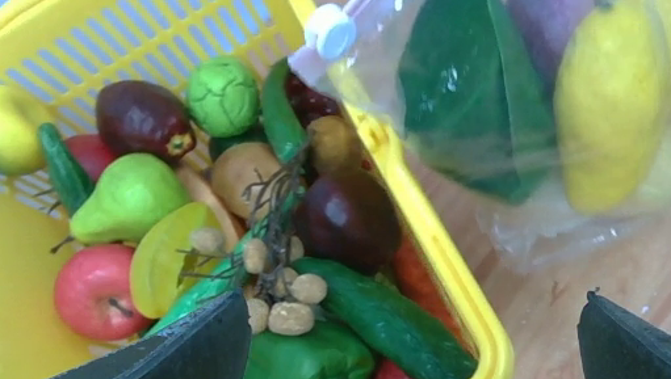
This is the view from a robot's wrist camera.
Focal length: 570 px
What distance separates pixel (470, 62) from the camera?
9.8 in.

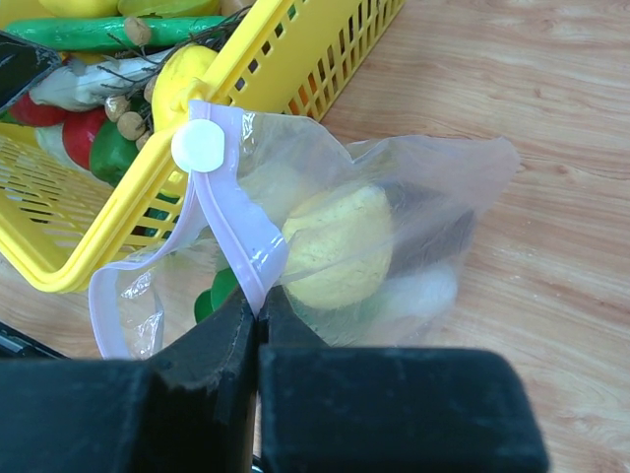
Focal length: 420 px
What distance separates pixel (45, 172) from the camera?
15.9 in.

